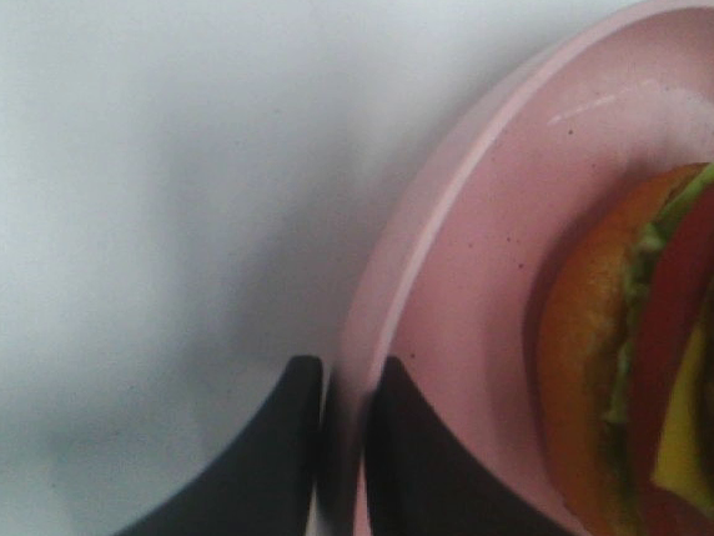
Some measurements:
Which one is more in the foreground, the burger located at (659, 376) or the spot at pixel (303, 439)?
the spot at pixel (303, 439)

Which one is more in the foreground, the spot at pixel (31, 426) or the pink round plate located at (484, 276)?
the spot at pixel (31, 426)

Where along the depth axis is the spot at pixel (403, 339), counting from the camera?
~0.131 m

I'm checking: the spot at pixel (323, 206) further than 0.073 m from the camera? Answer yes or no.
yes

How much extra distance from the camera does the spot at pixel (513, 20) have compared with the spot at pixel (283, 86)?
~0.027 m

For the log: distance between the burger located at (659, 376) and the spot at pixel (403, 339)?
~0.050 m

